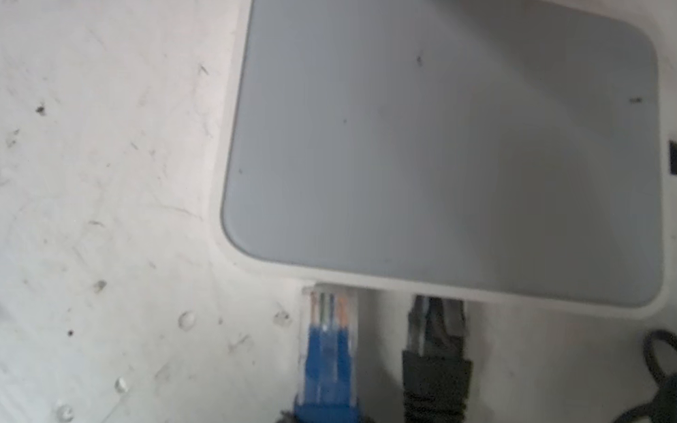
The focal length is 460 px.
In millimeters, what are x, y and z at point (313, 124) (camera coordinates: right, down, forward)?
(-6, -18, 98)

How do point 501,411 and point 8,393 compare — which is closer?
point 8,393

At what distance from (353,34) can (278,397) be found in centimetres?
7.9

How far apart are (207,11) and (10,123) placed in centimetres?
5.1

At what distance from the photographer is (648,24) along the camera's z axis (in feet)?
0.469

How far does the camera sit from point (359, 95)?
0.330 ft

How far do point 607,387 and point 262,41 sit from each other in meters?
0.120

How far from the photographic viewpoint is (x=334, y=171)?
9.7 centimetres

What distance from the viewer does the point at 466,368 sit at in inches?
4.00

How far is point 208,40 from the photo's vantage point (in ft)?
0.365

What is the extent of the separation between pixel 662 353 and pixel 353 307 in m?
0.093

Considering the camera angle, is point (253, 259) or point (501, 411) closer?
point (253, 259)

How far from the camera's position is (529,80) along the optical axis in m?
0.109

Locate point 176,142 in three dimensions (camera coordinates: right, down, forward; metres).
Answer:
(-0.039, -0.016, 0.107)

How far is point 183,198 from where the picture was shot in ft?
0.350

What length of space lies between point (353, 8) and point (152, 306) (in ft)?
0.255

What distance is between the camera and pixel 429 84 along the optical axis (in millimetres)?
104

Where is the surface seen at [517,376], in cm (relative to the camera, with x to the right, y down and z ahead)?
(4.5, 3.9, 12.1)

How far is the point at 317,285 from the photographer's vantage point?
9.8 centimetres

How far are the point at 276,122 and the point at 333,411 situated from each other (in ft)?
0.181

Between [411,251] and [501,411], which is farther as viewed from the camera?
[501,411]
